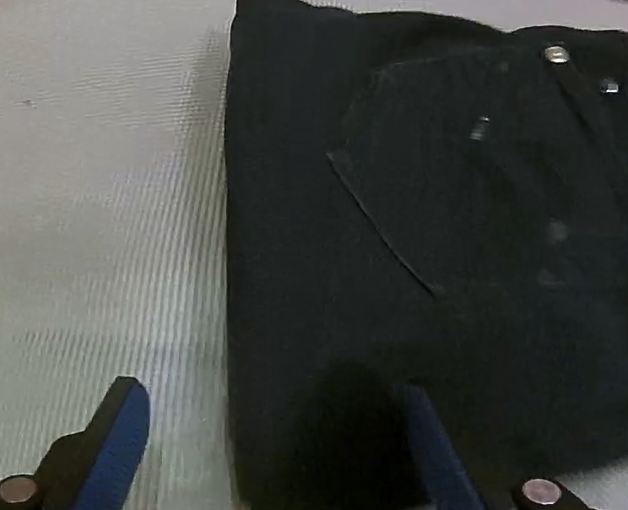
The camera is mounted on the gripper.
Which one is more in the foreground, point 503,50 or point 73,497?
Point 73,497 is closer.
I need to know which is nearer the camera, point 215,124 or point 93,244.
Closer: point 93,244
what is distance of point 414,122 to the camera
Depth: 19.7 centimetres.
